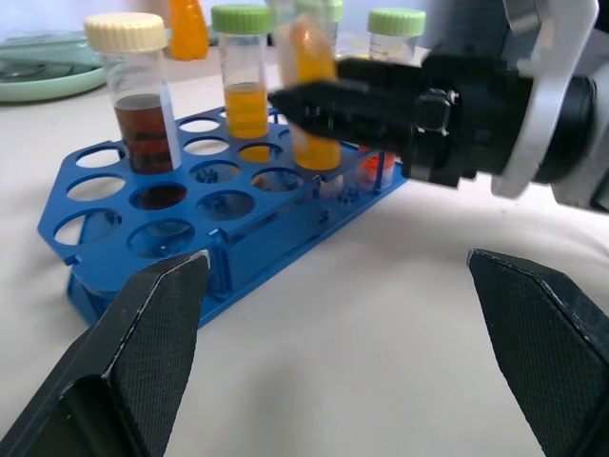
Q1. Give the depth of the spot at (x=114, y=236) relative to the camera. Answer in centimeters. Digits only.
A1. 16.3

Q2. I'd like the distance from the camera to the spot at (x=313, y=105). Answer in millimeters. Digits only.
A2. 181

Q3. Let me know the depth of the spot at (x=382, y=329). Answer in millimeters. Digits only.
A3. 180

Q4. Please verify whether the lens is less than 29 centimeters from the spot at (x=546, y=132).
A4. yes

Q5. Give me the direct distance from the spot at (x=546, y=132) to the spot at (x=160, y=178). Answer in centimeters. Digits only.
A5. 18.4

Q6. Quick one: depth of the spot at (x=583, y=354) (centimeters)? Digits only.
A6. 6.1

